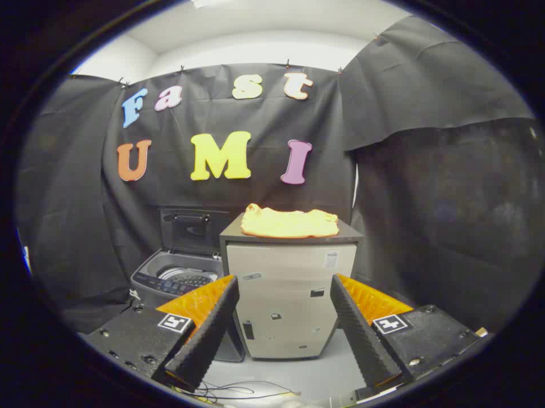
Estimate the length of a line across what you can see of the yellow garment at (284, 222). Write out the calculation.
True span ≈ 27.4 cm
Endpoints: (242, 218), (337, 228)
Apparent span = √((337 − 242)² + (228 − 218)²) = 96 px
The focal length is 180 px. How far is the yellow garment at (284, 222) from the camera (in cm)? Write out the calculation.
Distance = focal length × true span ÷ apparent span = 180 × 27.4 ÷ 96 = 51.4 cm
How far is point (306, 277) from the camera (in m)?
0.474
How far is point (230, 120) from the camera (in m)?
0.931
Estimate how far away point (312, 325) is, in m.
0.523
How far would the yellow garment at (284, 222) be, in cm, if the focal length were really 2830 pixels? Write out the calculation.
Distance = focal length × true span ÷ apparent span = 2830 × 27.4 ÷ 96 = 807.7 cm
